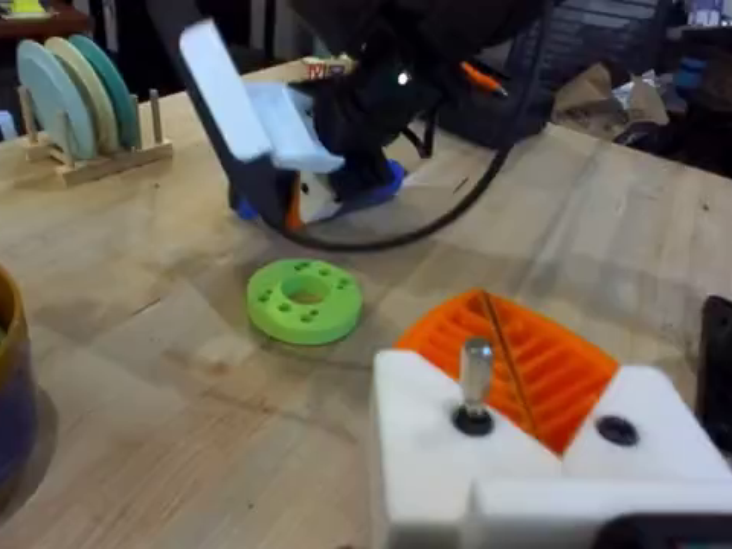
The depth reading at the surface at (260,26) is 280.7 cm.
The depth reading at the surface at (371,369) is 39.7 cm.
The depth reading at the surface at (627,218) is 66.9 cm.
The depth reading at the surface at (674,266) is 59.5 cm.
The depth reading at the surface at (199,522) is 28.5 cm.
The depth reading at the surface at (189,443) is 32.3 cm.
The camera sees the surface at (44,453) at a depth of 30.2 cm.
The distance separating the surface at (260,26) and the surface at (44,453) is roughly 286.9 cm.
